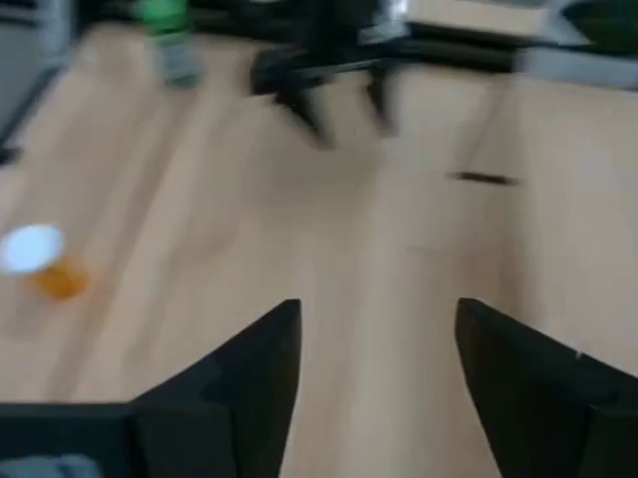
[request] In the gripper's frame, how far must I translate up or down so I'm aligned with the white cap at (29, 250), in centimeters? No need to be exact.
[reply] 7 cm down
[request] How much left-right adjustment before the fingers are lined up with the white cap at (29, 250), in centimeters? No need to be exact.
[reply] 26 cm left
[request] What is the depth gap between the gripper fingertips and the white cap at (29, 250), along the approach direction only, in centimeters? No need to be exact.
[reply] about 23 cm
